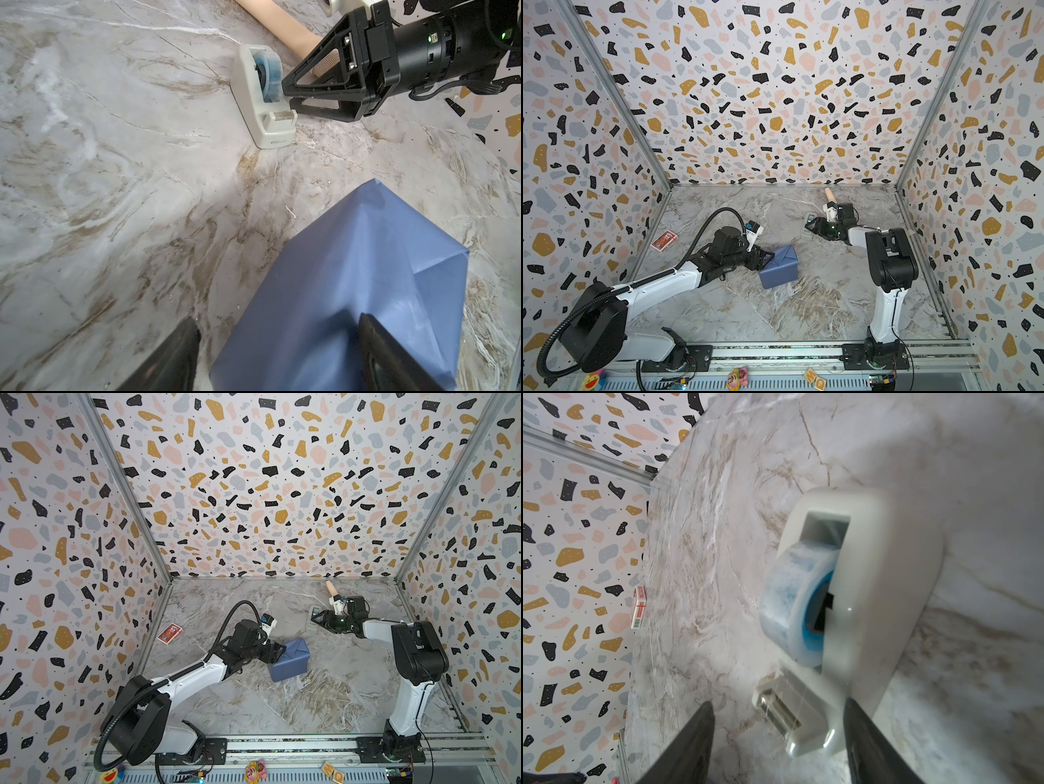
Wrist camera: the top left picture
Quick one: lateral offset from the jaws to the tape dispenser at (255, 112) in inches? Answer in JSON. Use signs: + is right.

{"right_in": -1.0}

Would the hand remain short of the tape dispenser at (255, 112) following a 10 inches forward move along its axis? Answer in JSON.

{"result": false}

